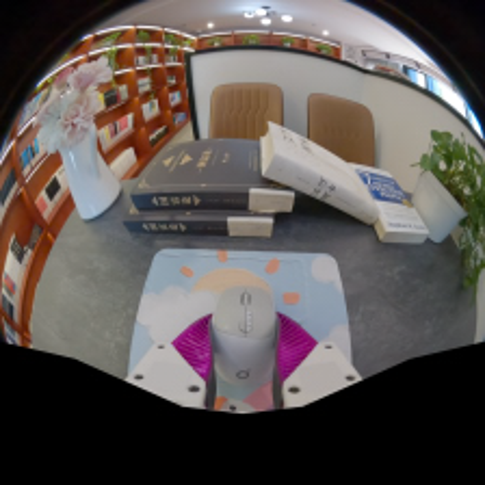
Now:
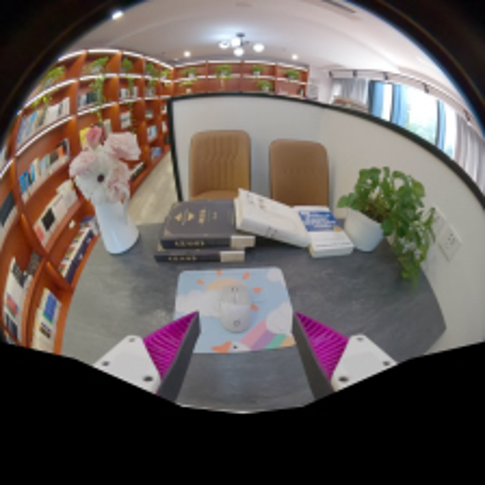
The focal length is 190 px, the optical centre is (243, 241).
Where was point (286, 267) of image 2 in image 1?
[343, 256]
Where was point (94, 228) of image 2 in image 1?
hidden
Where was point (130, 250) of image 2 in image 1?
[104, 213]
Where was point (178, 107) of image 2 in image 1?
[198, 61]
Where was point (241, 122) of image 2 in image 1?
[271, 76]
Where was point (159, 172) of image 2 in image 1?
[182, 135]
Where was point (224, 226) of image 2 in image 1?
[239, 173]
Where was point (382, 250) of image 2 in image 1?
[447, 244]
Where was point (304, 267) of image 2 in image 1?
[370, 258]
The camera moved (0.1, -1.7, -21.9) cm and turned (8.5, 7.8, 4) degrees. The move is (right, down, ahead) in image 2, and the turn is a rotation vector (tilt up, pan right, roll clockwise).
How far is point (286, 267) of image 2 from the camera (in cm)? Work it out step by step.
Same point in image 1: (343, 256)
Lens distortion: too large to triangulate
Depth ≈ 47.3 cm
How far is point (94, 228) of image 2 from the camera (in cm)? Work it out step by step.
Same point in image 1: hidden, so can't triangulate
Depth ≈ 151.7 cm
